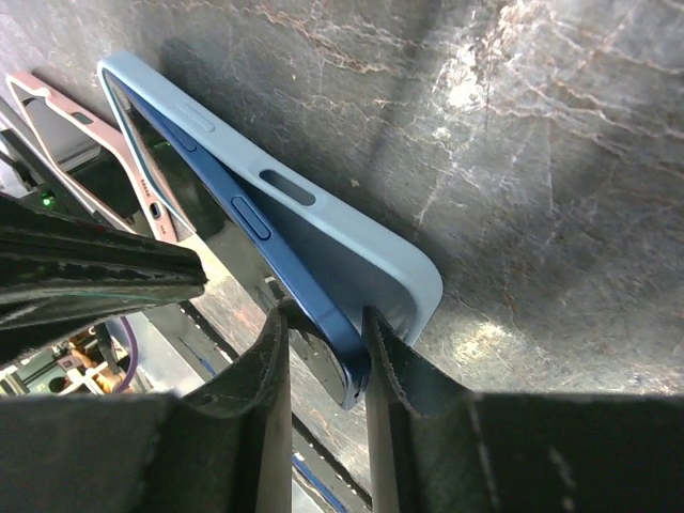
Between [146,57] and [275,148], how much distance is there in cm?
7.2

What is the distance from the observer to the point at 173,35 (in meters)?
0.14

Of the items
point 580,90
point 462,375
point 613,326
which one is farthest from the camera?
point 462,375

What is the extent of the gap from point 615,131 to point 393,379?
6.1 cm

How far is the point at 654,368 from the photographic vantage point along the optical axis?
9.2 centimetres

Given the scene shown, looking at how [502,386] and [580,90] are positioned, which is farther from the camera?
[502,386]

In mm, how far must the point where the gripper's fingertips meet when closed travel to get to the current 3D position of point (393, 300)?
35

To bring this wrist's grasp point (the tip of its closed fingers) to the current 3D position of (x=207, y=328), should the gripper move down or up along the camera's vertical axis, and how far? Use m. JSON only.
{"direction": "down", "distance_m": 0.035}

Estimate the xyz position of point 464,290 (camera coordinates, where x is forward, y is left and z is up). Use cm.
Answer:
(11.8, -3.5, -0.9)

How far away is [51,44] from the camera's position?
0.725 feet

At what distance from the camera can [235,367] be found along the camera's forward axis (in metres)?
0.09

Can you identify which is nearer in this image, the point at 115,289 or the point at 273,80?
the point at 115,289

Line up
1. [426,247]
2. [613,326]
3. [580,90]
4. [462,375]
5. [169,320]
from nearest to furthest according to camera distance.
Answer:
[580,90]
[613,326]
[426,247]
[462,375]
[169,320]

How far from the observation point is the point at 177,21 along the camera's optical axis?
137 mm

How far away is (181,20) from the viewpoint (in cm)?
13.6

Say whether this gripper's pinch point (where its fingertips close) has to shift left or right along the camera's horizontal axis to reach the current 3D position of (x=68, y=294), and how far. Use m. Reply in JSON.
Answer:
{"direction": "left", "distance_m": 0.059}

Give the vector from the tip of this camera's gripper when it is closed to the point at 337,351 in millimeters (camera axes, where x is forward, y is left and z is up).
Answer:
(-44, -1, -3)

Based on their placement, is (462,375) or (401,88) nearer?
(401,88)

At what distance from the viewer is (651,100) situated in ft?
0.22

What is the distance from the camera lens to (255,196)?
0.419ft

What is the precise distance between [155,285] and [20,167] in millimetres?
416

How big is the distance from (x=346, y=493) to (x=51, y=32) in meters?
0.35

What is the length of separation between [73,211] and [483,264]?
390 millimetres

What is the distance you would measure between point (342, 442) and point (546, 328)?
190 mm

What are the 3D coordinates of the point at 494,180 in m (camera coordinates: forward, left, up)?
(0.093, -0.034, 0.017)

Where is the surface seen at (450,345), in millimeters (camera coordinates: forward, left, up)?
(135, -36, -29)

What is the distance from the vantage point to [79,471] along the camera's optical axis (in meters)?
0.03
